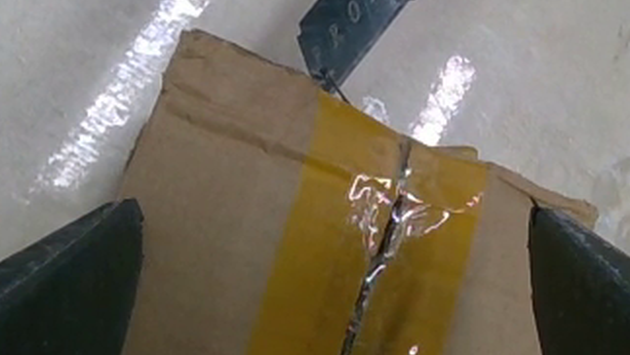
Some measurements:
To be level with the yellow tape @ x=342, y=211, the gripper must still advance 0.012 metres.
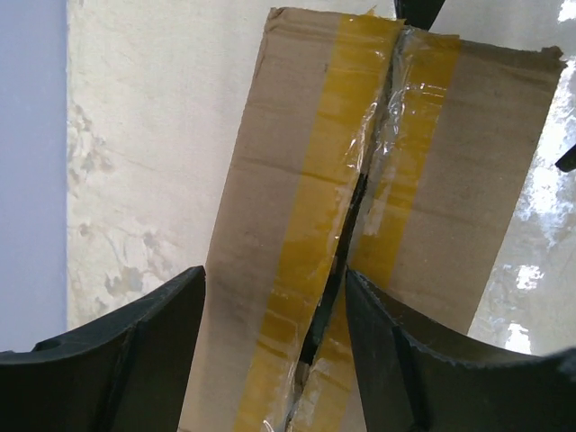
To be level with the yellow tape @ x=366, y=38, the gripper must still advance 0.060 metres.
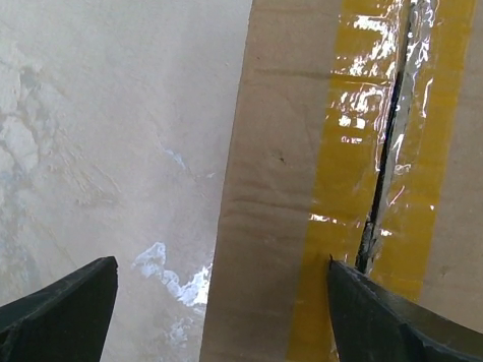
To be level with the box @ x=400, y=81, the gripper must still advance 0.045 metres.
